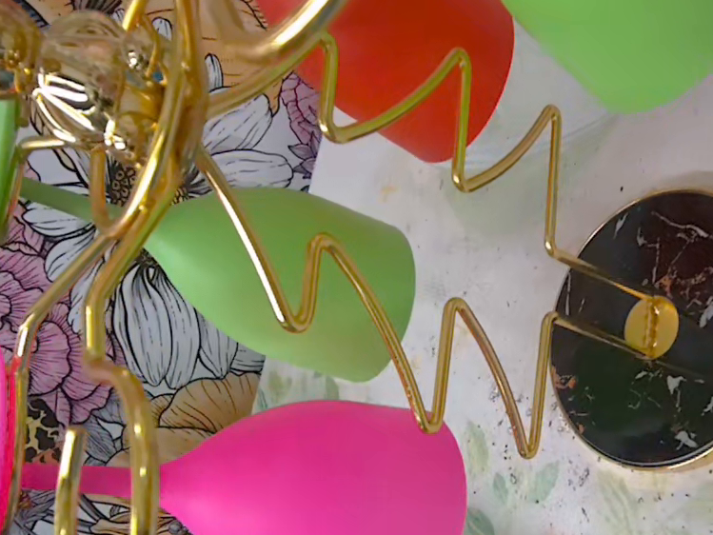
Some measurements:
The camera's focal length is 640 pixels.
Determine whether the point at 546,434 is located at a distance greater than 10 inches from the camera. Yes
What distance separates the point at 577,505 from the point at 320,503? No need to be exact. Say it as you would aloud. Eight inches
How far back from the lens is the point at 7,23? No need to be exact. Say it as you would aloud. Seven inches
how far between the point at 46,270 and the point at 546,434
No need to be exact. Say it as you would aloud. Twenty-one inches
